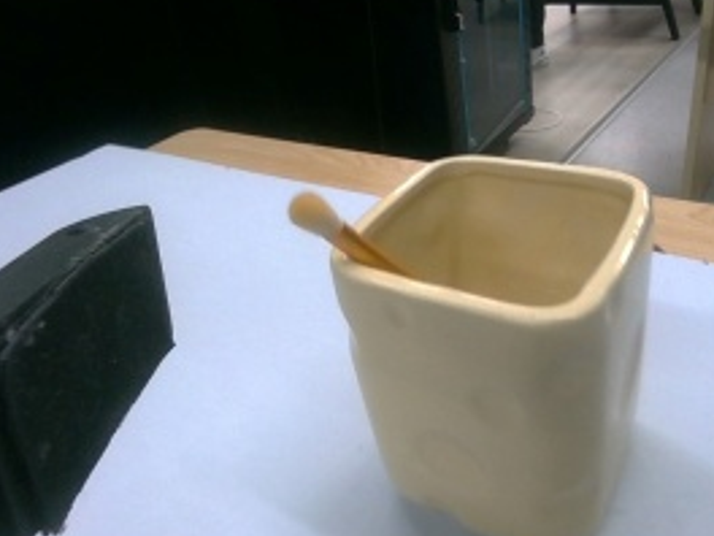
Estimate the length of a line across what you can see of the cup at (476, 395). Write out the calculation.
Real size ≈ 13.2 cm
Edge pixels: (463, 524), (501, 161)
Apparent size = √((501 − 463)² + (524 − 161)²) = 365 px
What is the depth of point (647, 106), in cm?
233.2
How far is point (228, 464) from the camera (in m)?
0.252
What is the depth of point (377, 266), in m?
0.176
